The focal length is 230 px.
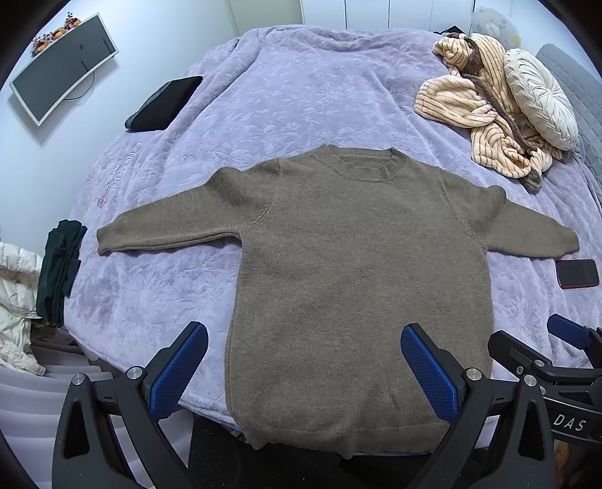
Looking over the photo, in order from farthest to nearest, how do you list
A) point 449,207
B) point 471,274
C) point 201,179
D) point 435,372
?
point 201,179 > point 449,207 > point 471,274 > point 435,372

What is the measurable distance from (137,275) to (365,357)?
38.3 centimetres

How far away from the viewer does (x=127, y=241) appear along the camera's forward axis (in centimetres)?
36.0

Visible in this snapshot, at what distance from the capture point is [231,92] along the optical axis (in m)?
0.530

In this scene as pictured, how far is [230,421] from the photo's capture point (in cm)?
24.1

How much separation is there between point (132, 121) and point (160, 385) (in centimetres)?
81.8

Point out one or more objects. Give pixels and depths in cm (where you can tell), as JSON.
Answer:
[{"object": "brown knitted sweater", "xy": [358, 271], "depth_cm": 30.2}, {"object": "striped cream blanket", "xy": [478, 124], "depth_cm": 38.1}, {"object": "lilac bedspread", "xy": [285, 94], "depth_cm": 49.9}, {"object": "curved monitor", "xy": [62, 65]}, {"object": "round pleated cushion", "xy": [540, 101]}]

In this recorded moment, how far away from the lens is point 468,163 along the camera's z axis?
0.373 m

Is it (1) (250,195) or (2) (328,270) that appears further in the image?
(1) (250,195)

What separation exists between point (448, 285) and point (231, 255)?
31.9cm

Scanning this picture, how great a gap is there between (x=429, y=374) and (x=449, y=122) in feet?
1.961

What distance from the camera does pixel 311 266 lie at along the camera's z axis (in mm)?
310

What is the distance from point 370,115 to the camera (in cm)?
44.1

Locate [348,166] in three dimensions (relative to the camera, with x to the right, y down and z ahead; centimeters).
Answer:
(8.0, -15.8, 38.1)

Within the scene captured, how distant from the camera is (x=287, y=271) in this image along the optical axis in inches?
12.17

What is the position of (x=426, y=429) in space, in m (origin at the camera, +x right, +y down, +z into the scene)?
(0.163, 0.228, 0.209)

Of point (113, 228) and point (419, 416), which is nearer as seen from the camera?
point (419, 416)

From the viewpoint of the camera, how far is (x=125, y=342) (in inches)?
11.04
